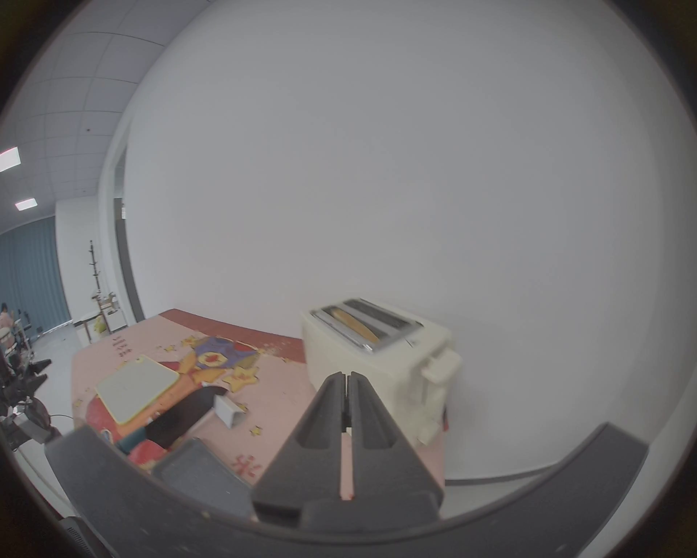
Compute the depth of the toaster at 377,356 in camera coordinates. Use a full sentence. The camera sees the toaster at 377,356 at a depth of 0.178 meters.
Compute the depth of the bread at 351,324 in camera coordinates. Use a full sentence. The camera sees the bread at 351,324 at a depth of 0.252 meters.
Compute the depth of the spot at pixel 216,395 in camera coordinates. Use a full sentence. The camera sees the spot at pixel 216,395 at a depth of 0.259 meters.
Compute the depth of the spot at pixel 261,203 in camera coordinates. Use a full sentence. The camera sees the spot at pixel 261,203 at a depth of 0.446 meters.
Compute the depth of the spot at pixel 284,131 in camera coordinates. Use a full sentence. The camera sees the spot at pixel 284,131 at a depth of 0.378 meters.
Compute the depth of the spot at pixel 384,166 in camera coordinates. Use a full sentence. The camera sees the spot at pixel 384,166 at a depth of 0.338 meters.
Quick one: depth of the spot at pixel 479,320? Use a full sentence. The distance from the camera to the spot at pixel 479,320 is 0.344 meters.
Can you see whether the spot at pixel 493,230 or the spot at pixel 189,302 is farther from the camera? Use a full sentence. From the camera's viewpoint, the farther of the spot at pixel 493,230 and the spot at pixel 189,302 is the spot at pixel 189,302.
